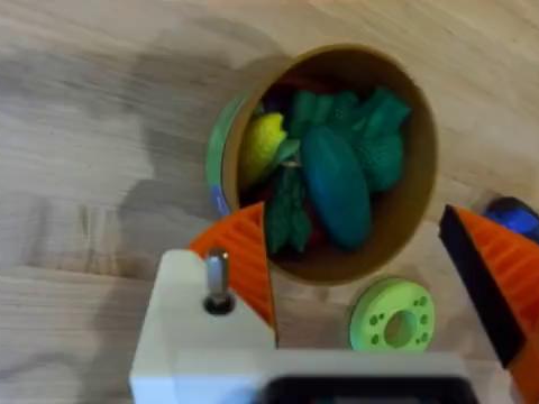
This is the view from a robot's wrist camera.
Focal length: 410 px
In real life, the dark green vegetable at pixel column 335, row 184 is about 3 inches long.
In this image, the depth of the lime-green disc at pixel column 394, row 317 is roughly 16 inches.
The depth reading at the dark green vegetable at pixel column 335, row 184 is 9 inches.
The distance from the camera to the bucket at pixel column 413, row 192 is 10 inches.
